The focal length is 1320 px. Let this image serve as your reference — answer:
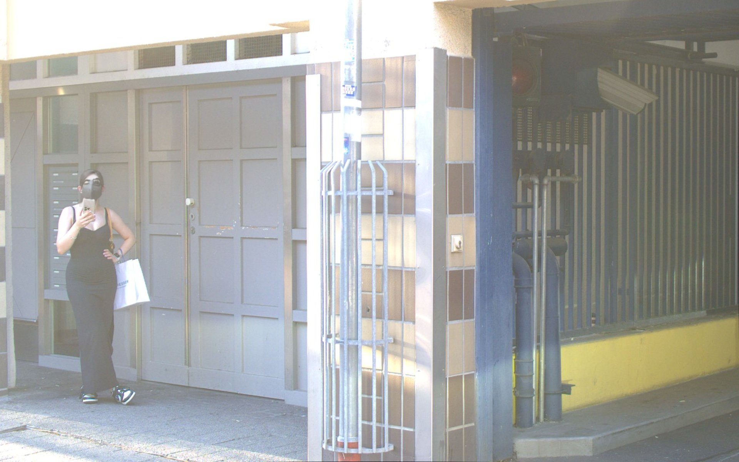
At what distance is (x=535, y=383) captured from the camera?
7.05 meters

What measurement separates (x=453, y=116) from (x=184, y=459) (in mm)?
2463

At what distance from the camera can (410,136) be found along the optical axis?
6240 millimetres

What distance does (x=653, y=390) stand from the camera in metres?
8.26

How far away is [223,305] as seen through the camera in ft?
30.5

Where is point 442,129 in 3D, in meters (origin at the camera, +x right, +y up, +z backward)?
(0.35, 0.45, -6.15)

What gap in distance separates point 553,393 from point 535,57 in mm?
1824

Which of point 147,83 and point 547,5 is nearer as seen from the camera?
point 547,5

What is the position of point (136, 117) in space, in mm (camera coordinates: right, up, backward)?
(-1734, 813, -9898)

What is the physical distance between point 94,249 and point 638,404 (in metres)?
3.66

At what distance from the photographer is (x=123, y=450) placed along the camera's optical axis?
7.55 meters

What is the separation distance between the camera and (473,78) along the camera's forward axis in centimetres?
628

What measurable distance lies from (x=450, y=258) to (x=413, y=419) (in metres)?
0.78

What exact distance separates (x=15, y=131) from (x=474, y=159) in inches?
171

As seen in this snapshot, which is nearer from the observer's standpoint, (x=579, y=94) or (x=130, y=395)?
(x=579, y=94)

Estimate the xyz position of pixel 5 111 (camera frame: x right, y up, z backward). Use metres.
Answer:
(-2.48, 0.78, -9.02)

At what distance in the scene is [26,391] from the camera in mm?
9390

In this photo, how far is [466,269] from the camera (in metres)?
6.32

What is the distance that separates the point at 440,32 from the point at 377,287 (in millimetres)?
1234

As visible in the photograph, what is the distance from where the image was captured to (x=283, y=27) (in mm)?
6794

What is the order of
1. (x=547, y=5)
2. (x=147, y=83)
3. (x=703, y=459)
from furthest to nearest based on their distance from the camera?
1. (x=147, y=83)
2. (x=703, y=459)
3. (x=547, y=5)

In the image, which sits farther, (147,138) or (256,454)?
(147,138)

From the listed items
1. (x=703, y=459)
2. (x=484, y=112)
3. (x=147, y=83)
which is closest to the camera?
(x=484, y=112)
